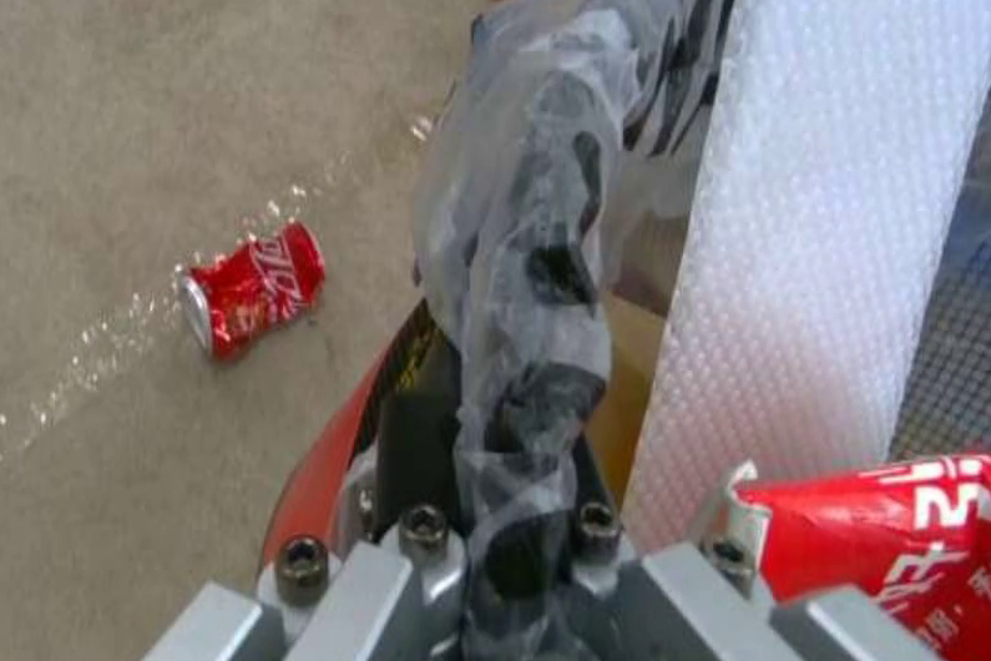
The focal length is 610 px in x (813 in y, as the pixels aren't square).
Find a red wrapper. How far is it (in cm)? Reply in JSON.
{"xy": [258, 288], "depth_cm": 55.1}
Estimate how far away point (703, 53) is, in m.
0.108
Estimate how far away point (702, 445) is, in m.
0.131
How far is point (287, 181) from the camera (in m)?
0.640
